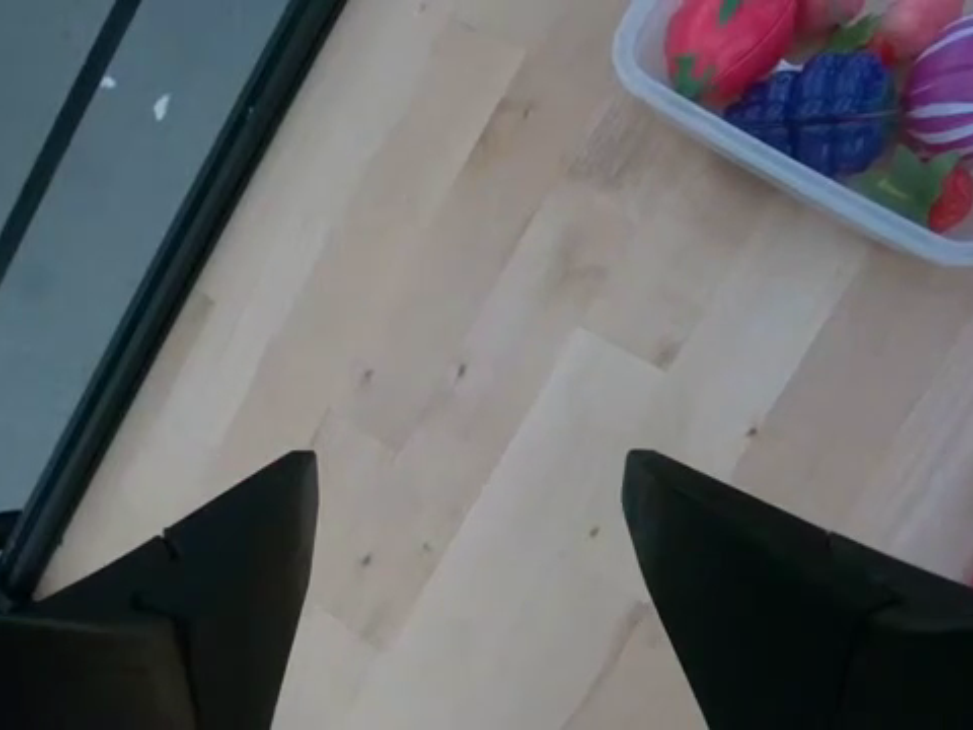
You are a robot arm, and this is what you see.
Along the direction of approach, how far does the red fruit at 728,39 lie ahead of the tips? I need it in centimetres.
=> 20.3 cm
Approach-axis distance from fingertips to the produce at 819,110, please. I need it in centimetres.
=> 18.0 cm
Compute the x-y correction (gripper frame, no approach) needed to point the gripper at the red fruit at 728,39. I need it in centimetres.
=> 11.8 cm to the right, 9.3 cm up
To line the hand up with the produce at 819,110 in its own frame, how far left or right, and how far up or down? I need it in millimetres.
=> 148 mm to the right, 65 mm up
